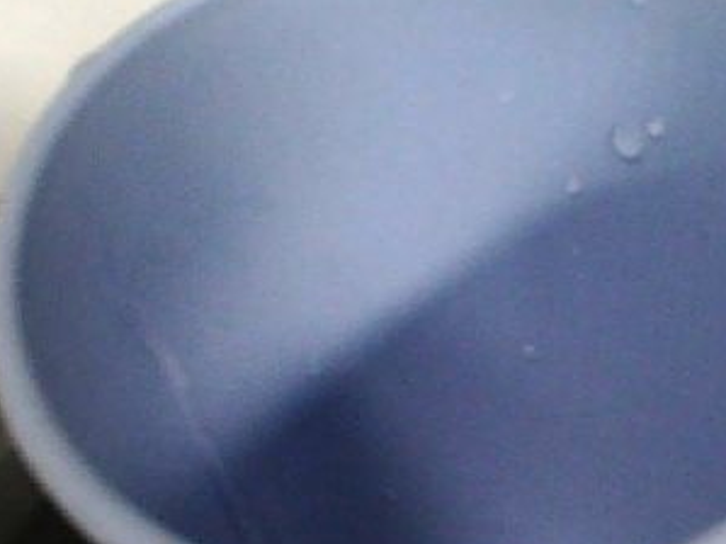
1. Please report the distance between the lens and the spot at pixel (263,103).
[A] 0.140 m [B] 0.064 m [C] 0.013 m [D] 0.029 m
A
2. If I'm looking through this camera, how far away is the spot at pixel (105,452)?
[A] 0.189 m [B] 0.108 m
B
3. Let me know the depth of the spot at pixel (207,161).
[A] 0.138 m [B] 0.242 m
A
4. How far from the spot at pixel (207,161) is the spot at pixel (540,292)?
[A] 0.047 m [B] 0.098 m [C] 0.417 m [D] 0.202 m
A
5. How far away does the spot at pixel (426,6) sit from the point where this was shot?
[A] 0.074 m [B] 0.040 m [C] 0.137 m [D] 0.254 m
C
6. Depth to the spot at pixel (540,292), please.
[A] 0.718 m [B] 0.334 m [C] 0.156 m
C
7. distance the spot at pixel (105,452) and the spot at pixel (200,389)
[A] 0.032 m [B] 0.123 m [C] 0.017 m [D] 0.063 m
A
8. If you stretched a string from the spot at pixel (443,314) straight to the spot at pixel (426,6), how long would it be?
[A] 0.025 m [B] 0.044 m [C] 0.076 m [D] 0.132 m
B
